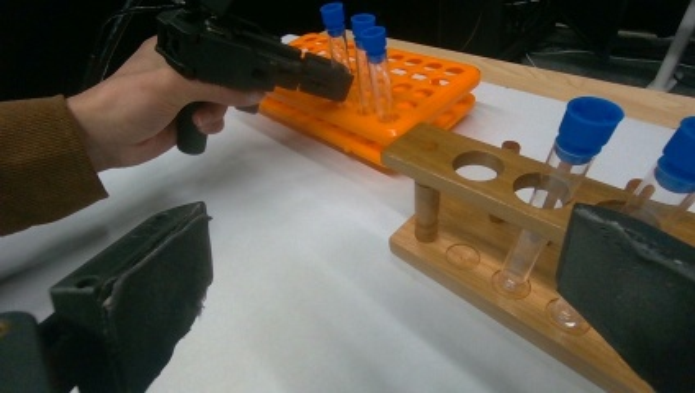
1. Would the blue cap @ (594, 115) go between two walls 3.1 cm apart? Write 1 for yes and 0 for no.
1
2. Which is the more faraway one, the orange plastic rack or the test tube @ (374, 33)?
Depth comparison of the orange plastic rack and the test tube @ (374, 33): the farther is the orange plastic rack.
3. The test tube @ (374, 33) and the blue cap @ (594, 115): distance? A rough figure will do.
The segment joining the test tube @ (374, 33) and the blue cap @ (594, 115) has a length of 16 cm.
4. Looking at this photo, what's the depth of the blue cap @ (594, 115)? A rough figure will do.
Measured from the camera, the blue cap @ (594, 115) is 12 cm away.
